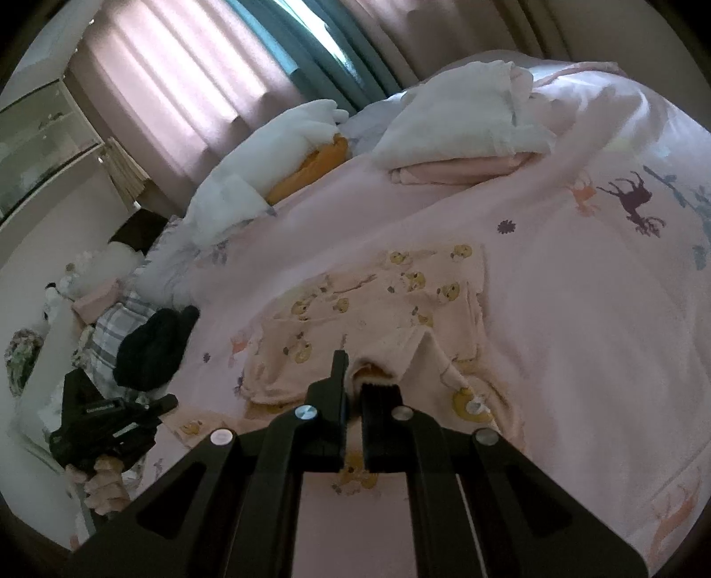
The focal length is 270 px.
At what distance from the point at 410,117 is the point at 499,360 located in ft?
1.258

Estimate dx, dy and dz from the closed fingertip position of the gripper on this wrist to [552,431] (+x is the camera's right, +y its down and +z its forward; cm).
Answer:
(14.0, 6.4, 1.1)

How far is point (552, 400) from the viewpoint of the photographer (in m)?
0.154

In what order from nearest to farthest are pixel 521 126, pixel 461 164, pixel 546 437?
pixel 546 437, pixel 521 126, pixel 461 164

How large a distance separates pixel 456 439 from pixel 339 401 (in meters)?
0.039

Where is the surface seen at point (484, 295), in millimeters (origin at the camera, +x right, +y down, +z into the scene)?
(127, 4, 251)

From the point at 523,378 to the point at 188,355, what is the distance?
0.678m

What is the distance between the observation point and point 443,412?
4.49 inches

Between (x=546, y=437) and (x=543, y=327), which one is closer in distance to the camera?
(x=546, y=437)

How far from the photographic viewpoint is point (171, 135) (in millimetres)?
1035

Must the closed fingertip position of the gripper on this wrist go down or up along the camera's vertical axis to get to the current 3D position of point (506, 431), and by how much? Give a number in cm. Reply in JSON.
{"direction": "down", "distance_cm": 6.5}

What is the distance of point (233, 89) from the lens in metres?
0.910

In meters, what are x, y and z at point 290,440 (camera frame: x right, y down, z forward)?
(-0.017, 0.040, 0.064)

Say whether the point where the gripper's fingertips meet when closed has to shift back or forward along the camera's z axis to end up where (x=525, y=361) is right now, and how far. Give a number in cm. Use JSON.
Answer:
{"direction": "forward", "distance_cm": 5.8}

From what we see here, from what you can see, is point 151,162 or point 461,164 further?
point 151,162

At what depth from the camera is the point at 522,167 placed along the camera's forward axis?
29.1 cm

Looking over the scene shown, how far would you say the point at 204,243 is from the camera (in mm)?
648

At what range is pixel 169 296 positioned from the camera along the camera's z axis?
0.780 meters

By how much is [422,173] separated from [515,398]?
0.338 metres

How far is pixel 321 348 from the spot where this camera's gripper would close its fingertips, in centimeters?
20.2

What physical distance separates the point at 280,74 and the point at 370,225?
39.58 inches

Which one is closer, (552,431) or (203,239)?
(552,431)

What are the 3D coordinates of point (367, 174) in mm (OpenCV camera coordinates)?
(22, -211, 466)

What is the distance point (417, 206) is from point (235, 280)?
1.513ft

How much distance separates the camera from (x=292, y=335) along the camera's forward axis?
36.2 centimetres

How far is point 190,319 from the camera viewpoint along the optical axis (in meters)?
0.673

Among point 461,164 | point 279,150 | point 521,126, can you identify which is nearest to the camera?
point 521,126
